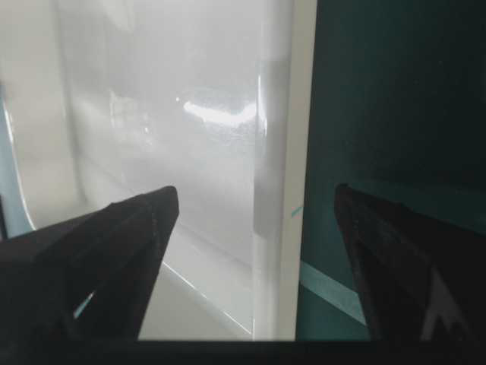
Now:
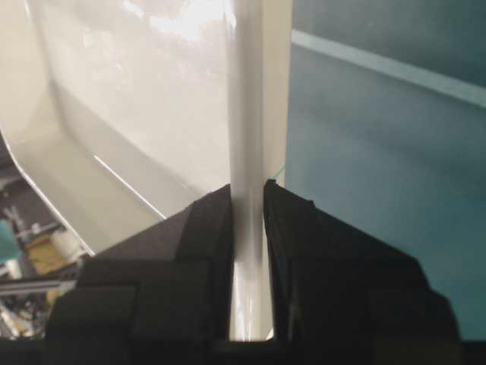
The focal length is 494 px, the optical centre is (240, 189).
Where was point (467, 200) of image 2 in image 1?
out of view
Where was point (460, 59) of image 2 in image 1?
[222, 198]
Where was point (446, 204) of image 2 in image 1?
out of view
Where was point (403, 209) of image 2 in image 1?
out of view
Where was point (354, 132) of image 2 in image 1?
hidden
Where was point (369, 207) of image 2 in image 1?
out of view
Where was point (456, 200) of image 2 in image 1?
out of view
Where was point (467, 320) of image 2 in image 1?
out of view
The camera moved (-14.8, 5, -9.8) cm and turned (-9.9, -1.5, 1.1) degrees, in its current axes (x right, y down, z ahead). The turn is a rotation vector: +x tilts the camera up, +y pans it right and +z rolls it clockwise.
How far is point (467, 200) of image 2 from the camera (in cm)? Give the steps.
Match in image 1: out of view, so can't triangulate
Estimated depth ≈ 36.1 cm
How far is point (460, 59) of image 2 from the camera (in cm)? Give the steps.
Match in image 1: (222, 198)
Lens distortion: small
Without the rotation = (222, 198) rotated by (9.9, 1.5, -1.1) degrees = (234, 112)
Parallax in x = 234 - 460 = -226 px
Pixels from centre = 234 - 240 = -6 px
Depth = (focal length * move right - pixels from centre * move ahead) / parallax = (494 * (-14.8) - (-6) * (-9.8)) / (-226) = (-7311.2 - 58.8) / (-226) = -7370 / (-226) = 32.6 cm
